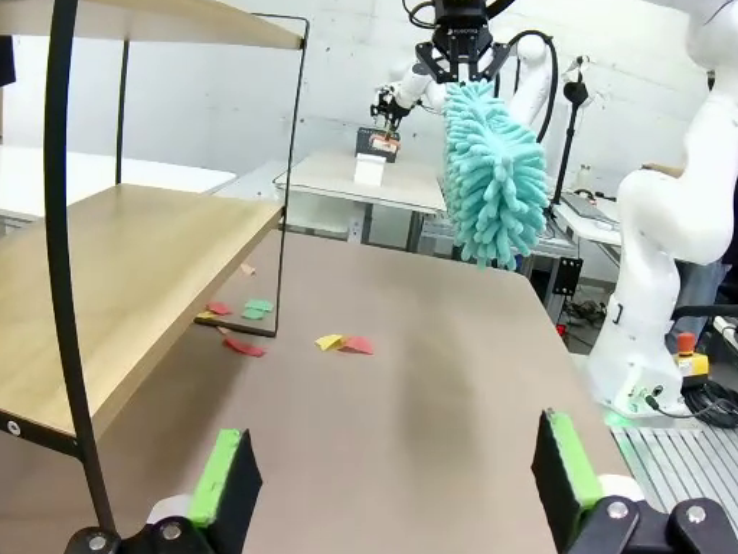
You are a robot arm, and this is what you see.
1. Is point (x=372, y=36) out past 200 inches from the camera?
No
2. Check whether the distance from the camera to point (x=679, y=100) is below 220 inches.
Yes
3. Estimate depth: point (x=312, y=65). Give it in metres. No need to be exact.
Looks like 3.04 metres.
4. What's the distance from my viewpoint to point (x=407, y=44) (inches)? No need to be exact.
Close to 117 inches.
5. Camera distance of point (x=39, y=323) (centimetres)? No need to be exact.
25 centimetres, roughly.
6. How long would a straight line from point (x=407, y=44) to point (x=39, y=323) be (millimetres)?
The distance is about 3114 millimetres.
